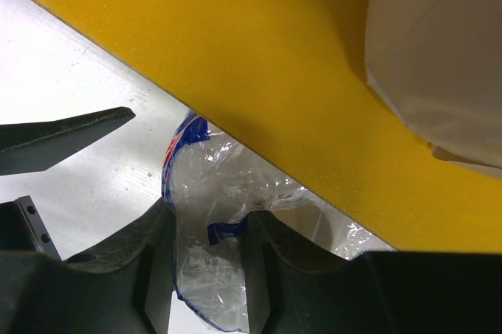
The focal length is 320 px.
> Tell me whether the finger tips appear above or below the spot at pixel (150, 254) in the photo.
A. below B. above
B
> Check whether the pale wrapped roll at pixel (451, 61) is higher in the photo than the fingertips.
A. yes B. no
A
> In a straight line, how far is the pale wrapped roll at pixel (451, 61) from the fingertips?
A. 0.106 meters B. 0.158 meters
A
